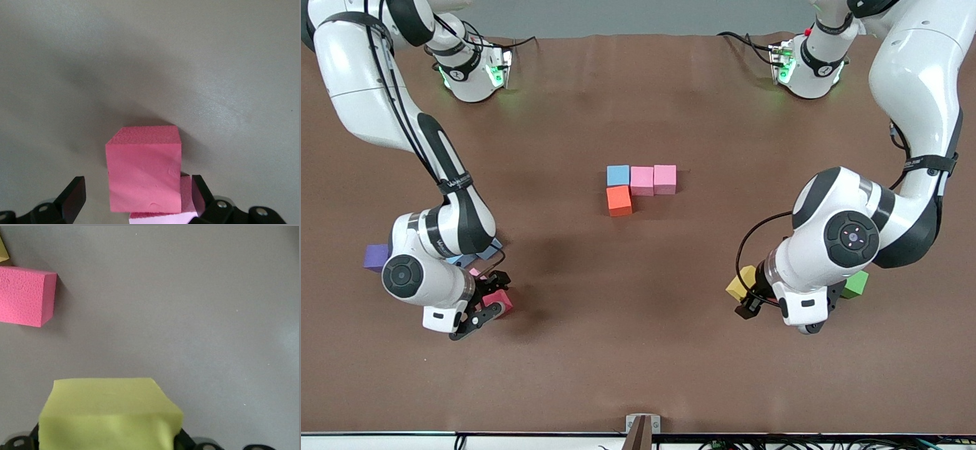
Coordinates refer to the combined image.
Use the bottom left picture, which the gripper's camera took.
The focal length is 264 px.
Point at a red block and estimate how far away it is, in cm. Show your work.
Position in the image: (21, 295)
Opposite edges: (17, 324), (23, 268)
Size in the image = √((23 − 17)² + (324 − 268)²) = 56 px
True size ≈ 6.3 cm
Depth = focal length × true size ÷ size in the image = 264 × 6.3 ÷ 56 = 29.7 cm
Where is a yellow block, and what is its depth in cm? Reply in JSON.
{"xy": [107, 431], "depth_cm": 11.3}
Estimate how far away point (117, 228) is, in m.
0.336
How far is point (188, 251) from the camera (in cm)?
34.7
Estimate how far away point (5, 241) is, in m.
0.333
